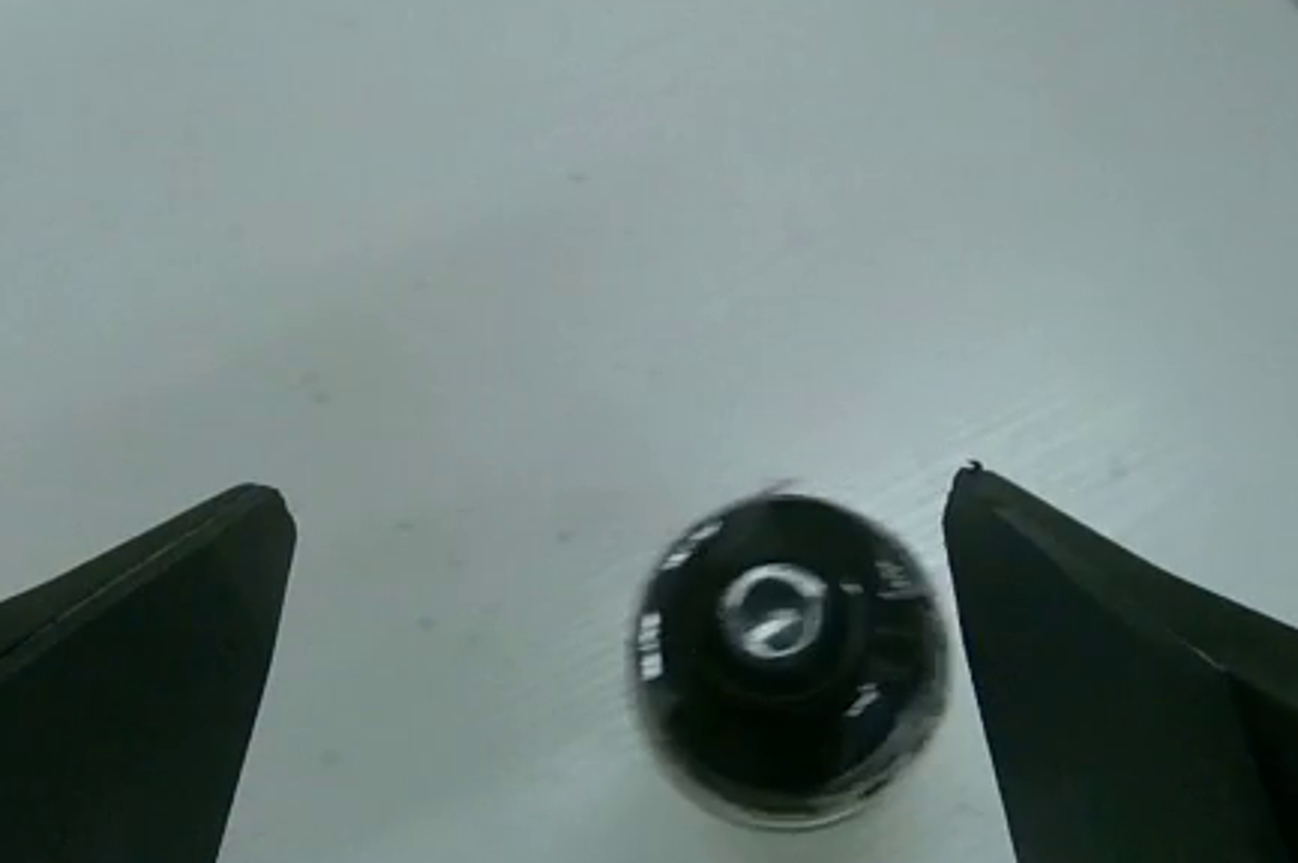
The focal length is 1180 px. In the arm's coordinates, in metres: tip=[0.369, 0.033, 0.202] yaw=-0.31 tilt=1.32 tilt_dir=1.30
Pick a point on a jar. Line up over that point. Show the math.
Jar: at (786, 654)
Where the gripper would land: (681, 621)
Error right in the picture ≈ 0.019 m
Error up in the picture ≈ -0.009 m
Picture right, in the arm's axes = (cos(yaw), sin(yaw)) = (cos(-0.31), sin(-0.31)) = (0.952, -0.305)
Picture up, in the arm's axes = (-sin(yaw), cos(yaw)) = (0.305, 0.952)
Move = error right × picture right + error up × picture up = 0.019 × (0.952, -0.305) + (-0.009) × (0.305, 0.952) = (0.015, -0.014) m
Target = tip + move = (0.369, 0.033) + (0.015, -0.014) = (0.384, 0.019) m
Distance to move = √(0.015² + (-0.014)²) = 0.021 m
Already lined up (within 0.02 m)? 0.021 ≥ 0.02, so no
